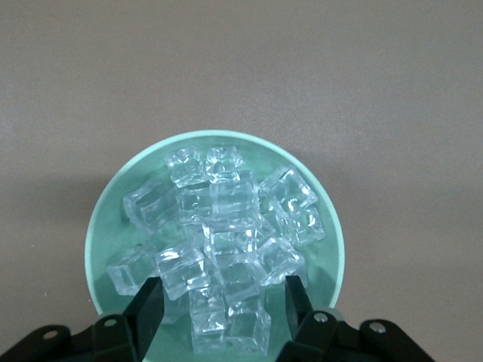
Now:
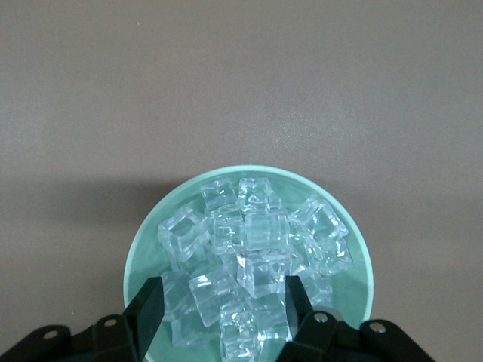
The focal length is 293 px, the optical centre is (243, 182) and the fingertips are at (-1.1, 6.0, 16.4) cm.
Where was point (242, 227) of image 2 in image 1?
[209, 197]
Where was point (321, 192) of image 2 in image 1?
[293, 161]
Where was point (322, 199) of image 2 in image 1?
[291, 165]
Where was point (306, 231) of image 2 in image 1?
[273, 199]
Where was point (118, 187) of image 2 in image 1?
[87, 164]
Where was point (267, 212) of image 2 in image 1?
[235, 181]
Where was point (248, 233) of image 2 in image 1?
[216, 203]
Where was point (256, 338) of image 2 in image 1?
[226, 312]
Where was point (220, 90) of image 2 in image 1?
[190, 60]
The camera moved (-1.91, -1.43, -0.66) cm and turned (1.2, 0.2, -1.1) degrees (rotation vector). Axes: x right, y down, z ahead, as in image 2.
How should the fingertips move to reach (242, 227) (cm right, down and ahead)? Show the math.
Match in image 1: (209, 197)
Lens distortion: small
Corrected for the turn = (209, 197) rotated by (-1.2, -0.2, 1.1) degrees = (208, 203)
Disparity in x = 208 - 242 = -34 px
Pixels from centre = 208 - 243 = -35 px
Depth = (focal length * move right - pixels from centre * move ahead) / disparity = (293 * (-1.91) - (-35) * (-0.66)) / (-34) = (-559.63 - 23.1) / (-34) = -582.73 / (-34) = 17.1 cm
Right of the camera = (x - centre x) * depth / focal length = (242 - 243) * 17.1 / 293 = -0.1 cm
Down from the camera = (y - centre y) * depth / focal length = (227 - 182) * 17.1 / 293 = 2.6 cm
Offset = (right, down, depth) - fingertips = (-0.1, 2.6, 17.1) - (-1.1, 6.0, 16.4) = (1.0, -3.4, 0.7) cm
Between the fingers? no
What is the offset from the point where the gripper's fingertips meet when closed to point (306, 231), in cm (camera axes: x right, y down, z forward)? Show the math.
Match in image 1: (273, 199)
Lens distortion: small
Corrected for the turn = (273, 199) rotated by (-1.2, -0.2, 1.1) degrees = (272, 206)
Disparity in x = 272 - 306 = -34 px
Pixels from centre = 272 - 243 = 29 px
Depth = (focal length * move right - pixels from centre * move ahead) / disparity = (293 * (-1.91) - 29 * (-0.66)) / (-34) = (-559.63 - (-19.14)) / (-34) = -540.49 / (-34) = 15.9 cm
Right of the camera = (x - centre x) * depth / focal length = (306 - 243) * 15.9 / 293 = 3.4 cm
Down from the camera = (y - centre y) * depth / focal length = (231 - 182) * 15.9 / 293 = 2.7 cm
Offset = (right, down, depth) - fingertips = (3.4, 2.7, 15.9) - (-1.1, 6.0, 16.4) = (4.5, -3.3, -0.5) cm
Between the fingers? no
